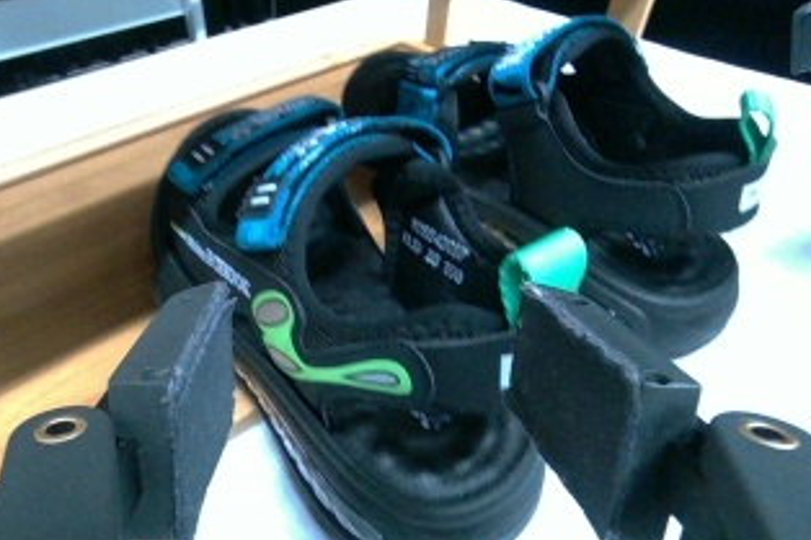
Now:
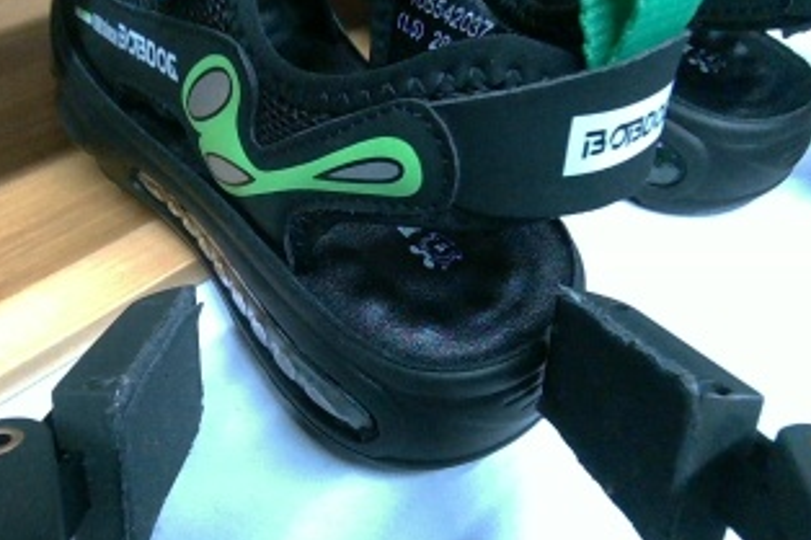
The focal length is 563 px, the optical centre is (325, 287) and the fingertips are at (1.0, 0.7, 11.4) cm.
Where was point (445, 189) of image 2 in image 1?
[426, 393]
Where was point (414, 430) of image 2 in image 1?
out of view
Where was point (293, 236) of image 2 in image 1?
[328, 408]
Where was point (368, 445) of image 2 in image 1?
out of view
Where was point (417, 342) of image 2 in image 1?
[415, 485]
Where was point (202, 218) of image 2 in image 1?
[262, 384]
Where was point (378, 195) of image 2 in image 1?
[384, 392]
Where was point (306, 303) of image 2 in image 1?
[336, 455]
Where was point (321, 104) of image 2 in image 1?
[346, 335]
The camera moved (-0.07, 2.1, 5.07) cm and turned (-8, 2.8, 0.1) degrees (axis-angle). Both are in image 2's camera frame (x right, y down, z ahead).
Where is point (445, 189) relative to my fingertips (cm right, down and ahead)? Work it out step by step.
Match in image 1: (426, 393)
Lens distortion: small
With the camera's turn undone = (426, 393) rotated by (8, -2.8, -0.1) degrees = (397, 313)
Parallax in y = 313 - 189 = 124 px
Pixels from centre = 313 - 287 = 26 px
Depth = (focal length * move down - pixels from centre * move ahead) / parallax = (563 * 2.1 - 26 * 5.07) / 124 = (1182.3 - 131.82) / 124 = 1050.48 / 124 = 8.5 cm
Right of the camera = (x - centre x) * depth / focal length = (445 - 325) * 8.5 / 563 = 1.8 cm
Down from the camera = (y - centre y) * depth / focal length = (189 - 287) * 8.5 / 563 = -1.5 cm
From the fingertips = (right, down, depth) - fingertips = (1.8, -1.5, 8.5) - (1.0, 0.7, 11.4) = (0.8, -2.2, -2.9) cm
Between the fingers? no
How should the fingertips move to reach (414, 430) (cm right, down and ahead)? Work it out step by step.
Match in image 1: out of view, so can't triangulate
Depth by eye ~ 10.7 cm
Right of the camera = (x - centre x) * depth / focal length = (414 - 325) * 10.7 / 563 = 1.7 cm
Down from the camera = (y - centre y) * depth / focal length = (430 - 287) * 10.7 / 563 = 2.7 cm
From the fingertips = (right, down, depth) - fingertips = (1.7, 2.7, 10.7) - (1.0, 0.7, 11.4) = (0.7, 2.0, -0.7) cm
Between the fingers? maybe
